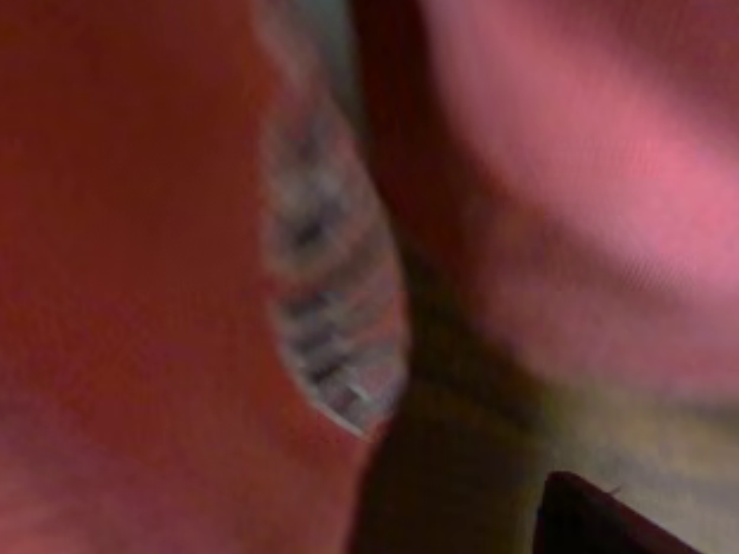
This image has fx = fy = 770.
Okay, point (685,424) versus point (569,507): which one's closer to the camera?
point (569,507)
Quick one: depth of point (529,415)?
about 230 mm
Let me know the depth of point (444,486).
about 230 mm
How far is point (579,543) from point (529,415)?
about 143 mm
